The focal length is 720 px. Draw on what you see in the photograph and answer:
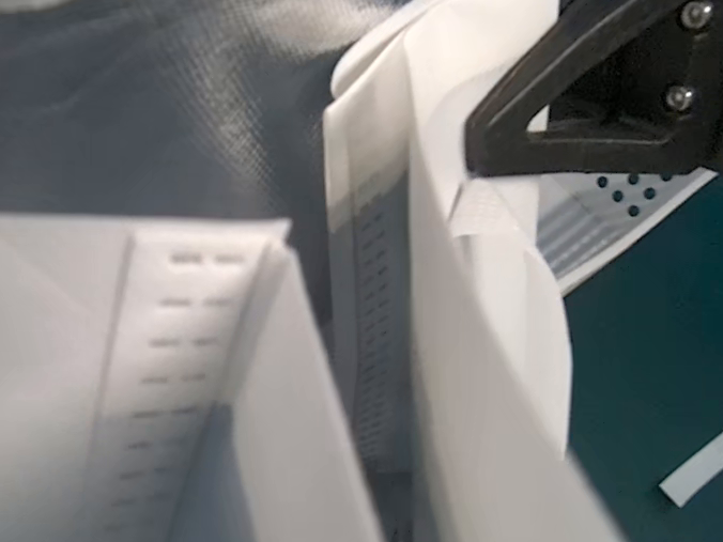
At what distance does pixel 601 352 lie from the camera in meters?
0.484

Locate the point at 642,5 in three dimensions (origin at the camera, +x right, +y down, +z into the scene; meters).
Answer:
(0.066, -0.060, 0.196)

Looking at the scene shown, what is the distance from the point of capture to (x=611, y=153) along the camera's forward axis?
215 mm

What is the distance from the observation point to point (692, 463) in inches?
18.15

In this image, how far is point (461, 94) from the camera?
0.182m

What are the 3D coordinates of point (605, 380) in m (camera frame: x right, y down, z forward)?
(0.146, 0.066, 0.472)

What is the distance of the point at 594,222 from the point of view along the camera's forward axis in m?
0.542

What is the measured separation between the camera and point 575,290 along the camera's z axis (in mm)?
506

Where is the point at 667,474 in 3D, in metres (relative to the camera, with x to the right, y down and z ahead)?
(0.175, 0.114, 0.449)

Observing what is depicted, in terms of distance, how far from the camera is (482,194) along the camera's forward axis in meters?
0.192

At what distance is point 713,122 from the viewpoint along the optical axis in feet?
0.729

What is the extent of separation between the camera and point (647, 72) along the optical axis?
8.42 inches
